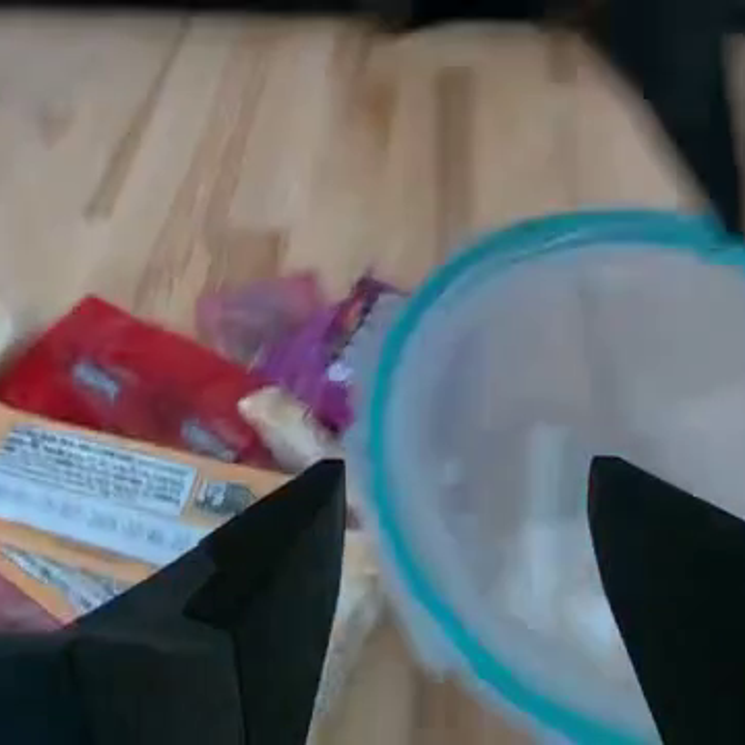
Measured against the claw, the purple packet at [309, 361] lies left.
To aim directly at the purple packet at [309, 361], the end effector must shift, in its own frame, down.
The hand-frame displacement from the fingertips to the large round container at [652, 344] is 9 centimetres to the right, 3 centimetres down and 18 centimetres forward.
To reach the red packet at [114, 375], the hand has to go left.
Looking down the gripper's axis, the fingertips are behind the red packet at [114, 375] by 15 centimetres.
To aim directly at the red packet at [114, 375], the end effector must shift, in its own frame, down.
